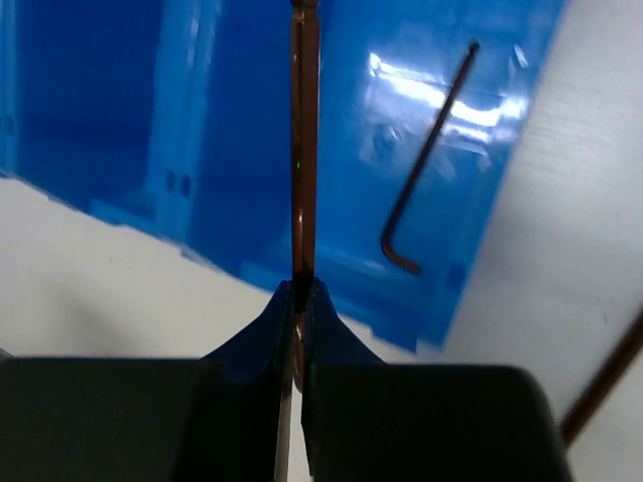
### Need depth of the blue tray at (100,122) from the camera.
Roughly 30.4cm.

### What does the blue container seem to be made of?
Shiny plastic

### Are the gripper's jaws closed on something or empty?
The jaws are closed on a thin, copper-brown rod.

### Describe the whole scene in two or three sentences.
A dark gripper holds a thin copper-brown rod above a pale surface. Below it is a glossy blue tray with raised dividers, and a thin, dark reddish-brown rod with a bent end lies inside. Another brown rod-like object is partly visible at the right edge.

